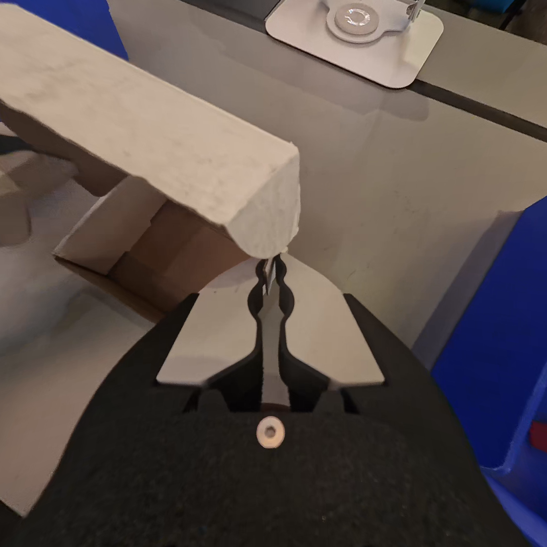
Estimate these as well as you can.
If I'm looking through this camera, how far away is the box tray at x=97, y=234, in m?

0.197 metres.

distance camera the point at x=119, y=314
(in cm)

22.2 centimetres.

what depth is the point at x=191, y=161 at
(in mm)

72 millimetres.

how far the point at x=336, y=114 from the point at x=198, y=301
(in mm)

317 millimetres.

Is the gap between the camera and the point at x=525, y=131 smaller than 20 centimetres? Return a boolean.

False

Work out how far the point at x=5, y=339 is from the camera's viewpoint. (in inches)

8.4 inches.

